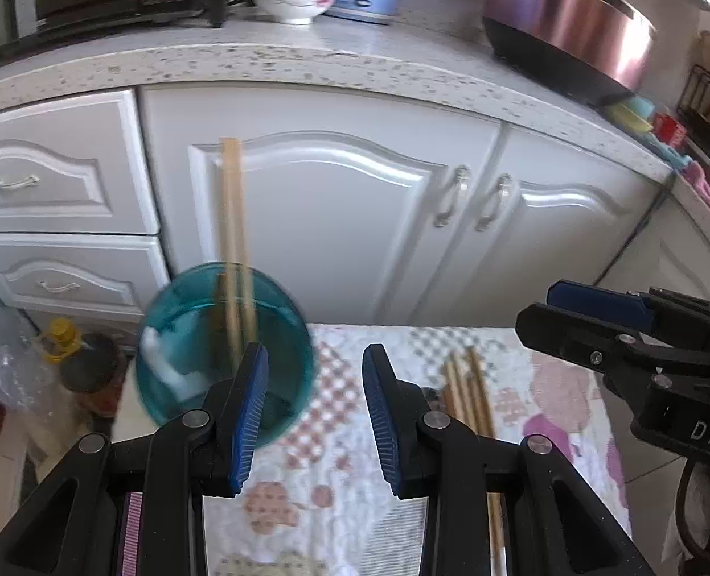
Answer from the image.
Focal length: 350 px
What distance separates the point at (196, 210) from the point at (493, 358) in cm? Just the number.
43.0
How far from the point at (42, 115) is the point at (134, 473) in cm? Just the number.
44.1
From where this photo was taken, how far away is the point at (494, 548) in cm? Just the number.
24.9
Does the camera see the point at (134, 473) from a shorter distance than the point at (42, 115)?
Yes.
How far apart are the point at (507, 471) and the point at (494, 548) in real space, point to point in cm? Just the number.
29.6
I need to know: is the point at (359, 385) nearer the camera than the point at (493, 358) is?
Yes.
